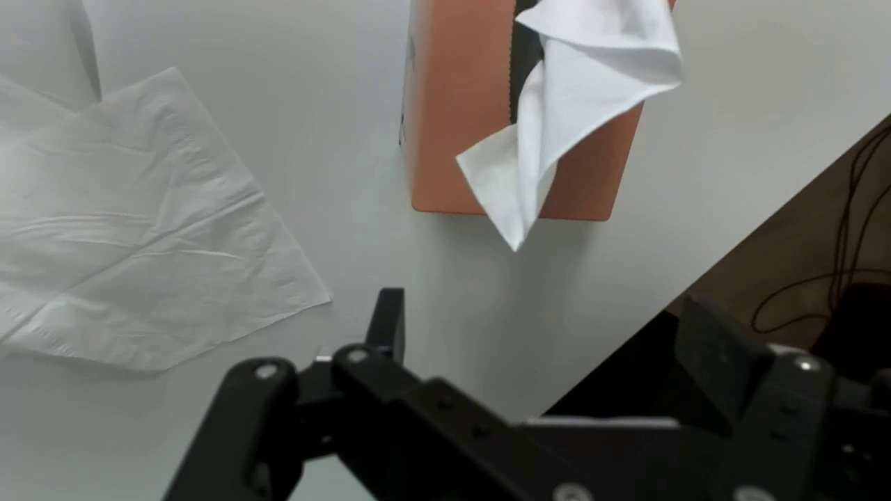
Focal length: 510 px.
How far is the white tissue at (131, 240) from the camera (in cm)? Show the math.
Actual size ≈ 21.2 cm
Opposite edges: (77, 114), (183, 360)
Size in the image = √((183 - 77)² + (360 - 114)²) = 268 px
Distance = focal length · actual size / size in the image = 510 · 21.2 / 268 = 40.3 cm
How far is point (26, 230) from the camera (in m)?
0.354
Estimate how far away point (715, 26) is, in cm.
37.6
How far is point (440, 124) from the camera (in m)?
0.256
